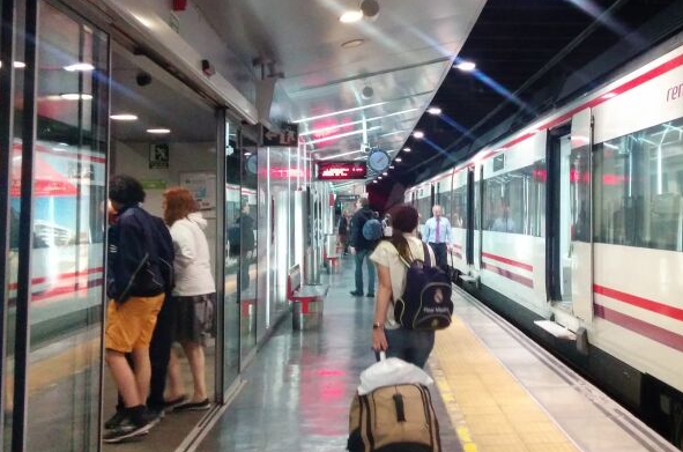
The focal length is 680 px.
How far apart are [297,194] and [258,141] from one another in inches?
194

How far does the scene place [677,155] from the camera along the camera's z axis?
4.50 m

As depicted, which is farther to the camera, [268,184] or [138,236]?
[268,184]

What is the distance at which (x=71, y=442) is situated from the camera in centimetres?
299

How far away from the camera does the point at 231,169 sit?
5.83 m

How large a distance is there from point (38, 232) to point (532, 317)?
7.15 m

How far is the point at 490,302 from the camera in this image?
1215cm

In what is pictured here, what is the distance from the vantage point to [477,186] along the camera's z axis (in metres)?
12.9

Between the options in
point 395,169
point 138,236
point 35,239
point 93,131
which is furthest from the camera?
point 395,169

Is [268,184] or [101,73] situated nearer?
[101,73]

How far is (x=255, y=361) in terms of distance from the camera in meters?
7.21

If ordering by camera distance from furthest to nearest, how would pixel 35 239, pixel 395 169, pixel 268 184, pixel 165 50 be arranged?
pixel 395 169 → pixel 268 184 → pixel 165 50 → pixel 35 239

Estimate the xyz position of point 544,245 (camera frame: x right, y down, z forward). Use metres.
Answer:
(2.34, 0.23, 7.79)

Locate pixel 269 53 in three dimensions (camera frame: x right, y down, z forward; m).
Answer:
(-0.73, -1.76, 7.02)

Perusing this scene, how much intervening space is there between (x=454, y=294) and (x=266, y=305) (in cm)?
533

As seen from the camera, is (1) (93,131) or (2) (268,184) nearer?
(1) (93,131)

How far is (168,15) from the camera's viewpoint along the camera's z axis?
14.5ft

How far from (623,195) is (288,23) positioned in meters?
3.23

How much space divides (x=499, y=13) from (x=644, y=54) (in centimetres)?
423

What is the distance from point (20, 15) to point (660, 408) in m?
5.00

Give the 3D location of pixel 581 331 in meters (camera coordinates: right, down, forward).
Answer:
(2.27, 0.99, 6.36)

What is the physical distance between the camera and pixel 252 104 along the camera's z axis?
6781 millimetres

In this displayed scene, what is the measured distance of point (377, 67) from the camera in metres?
8.67
